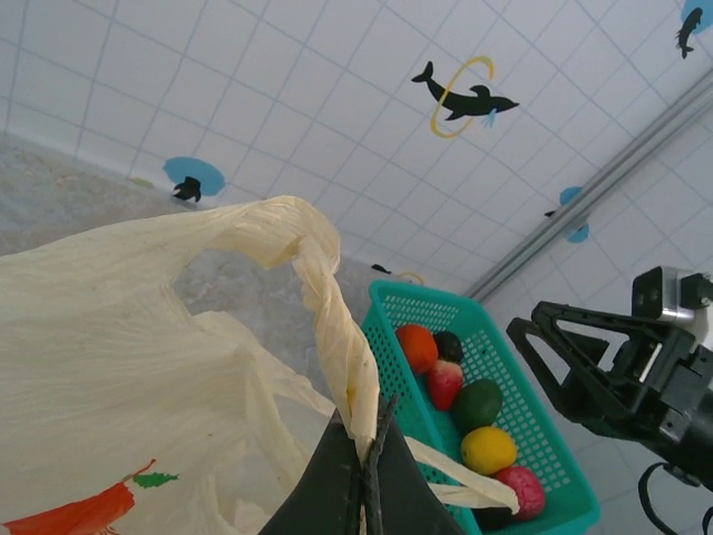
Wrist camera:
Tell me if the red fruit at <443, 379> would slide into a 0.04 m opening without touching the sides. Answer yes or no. no
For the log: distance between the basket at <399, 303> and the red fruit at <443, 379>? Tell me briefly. Between the basket at <399, 303> and the red fruit at <443, 379>, the distance is 0.131 m.
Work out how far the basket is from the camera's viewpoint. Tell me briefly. From the lens, the basket is about 0.657 m away.
